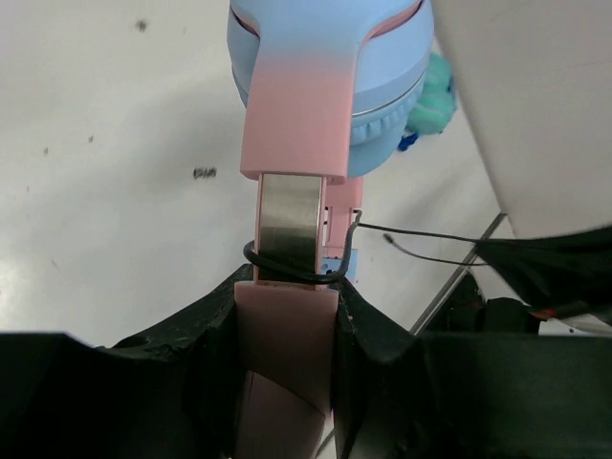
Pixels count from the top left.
**Distance of pixel (523,185) from the lens, in metres?**
0.769 m

**When you look at this picture and think about how far things are from the camera, which would you say is nearer, pixel (156,251) or pixel (459,18)?**
pixel (156,251)

**Determine whether pixel (321,151) is positioned farther from the camera than pixel (155,236).**
no

**When you look at this photo, can you tell me which of the two, pixel (108,243) or pixel (217,136), is positioned farther away from the camera that took it?**
pixel (217,136)

